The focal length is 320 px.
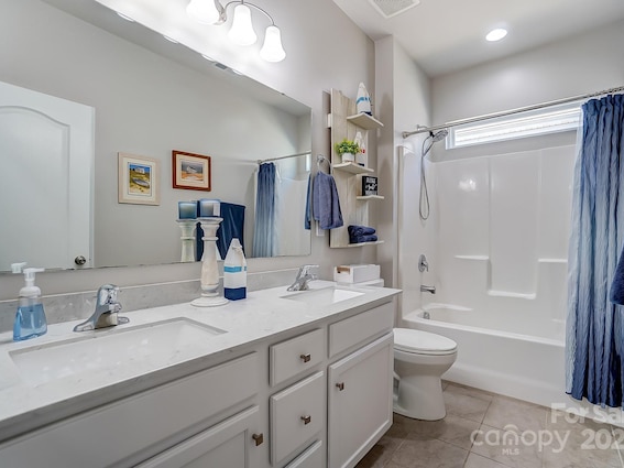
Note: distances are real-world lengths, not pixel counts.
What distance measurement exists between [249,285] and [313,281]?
1.59 feet

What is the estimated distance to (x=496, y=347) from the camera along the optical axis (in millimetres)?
2242

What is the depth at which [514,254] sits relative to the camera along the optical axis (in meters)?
2.79

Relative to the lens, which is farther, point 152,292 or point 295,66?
point 295,66

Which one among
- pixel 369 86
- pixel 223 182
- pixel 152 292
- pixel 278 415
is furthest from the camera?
pixel 369 86

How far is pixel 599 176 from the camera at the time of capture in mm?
2001

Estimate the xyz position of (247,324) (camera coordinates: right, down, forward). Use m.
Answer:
(-0.21, 0.29, 1.03)

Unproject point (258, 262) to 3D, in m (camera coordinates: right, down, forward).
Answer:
(-0.28, 0.15, 1.65)

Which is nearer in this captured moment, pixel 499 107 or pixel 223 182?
pixel 223 182

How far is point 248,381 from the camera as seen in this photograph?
0.90 m

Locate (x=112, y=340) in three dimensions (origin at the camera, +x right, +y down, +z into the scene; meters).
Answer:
(-0.59, 0.32, 0.95)

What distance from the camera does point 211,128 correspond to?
143cm

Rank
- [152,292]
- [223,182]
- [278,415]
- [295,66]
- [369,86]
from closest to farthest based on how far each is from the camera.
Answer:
[278,415] < [152,292] < [223,182] < [295,66] < [369,86]

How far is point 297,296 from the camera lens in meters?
1.59

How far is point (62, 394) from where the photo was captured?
22.6 inches

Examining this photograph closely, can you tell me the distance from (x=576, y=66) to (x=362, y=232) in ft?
7.40

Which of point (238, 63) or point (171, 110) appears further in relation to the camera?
point (238, 63)

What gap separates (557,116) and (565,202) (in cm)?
73

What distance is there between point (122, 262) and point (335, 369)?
2.89 ft

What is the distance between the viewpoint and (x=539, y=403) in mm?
2110

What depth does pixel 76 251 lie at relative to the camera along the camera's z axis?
104 centimetres

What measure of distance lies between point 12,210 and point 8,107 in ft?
0.97

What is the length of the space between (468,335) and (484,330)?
12 centimetres
